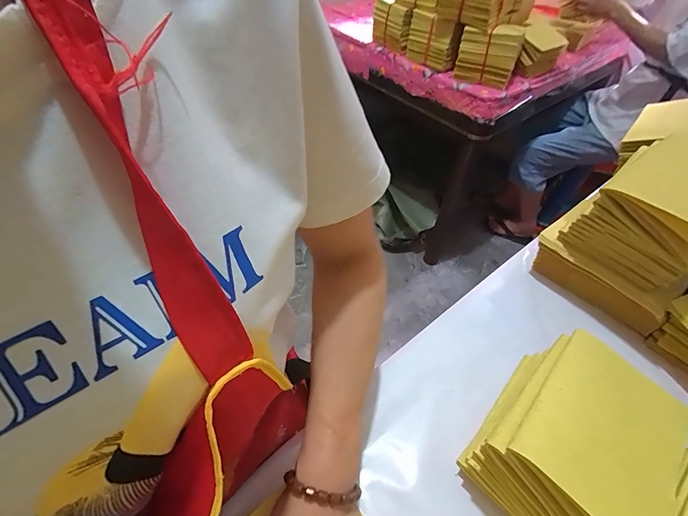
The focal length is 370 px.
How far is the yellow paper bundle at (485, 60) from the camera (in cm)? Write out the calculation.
Endpoints: (507, 24), (491, 87)
True size ≈ 19.6 cm
Apparent size = sqrt((507 - 491)^2 + (87 - 24)^2) = 65 px
Distance from the camera = focal length * true size / apparent size = 370 * 19.6 / 65 = 111.6 cm
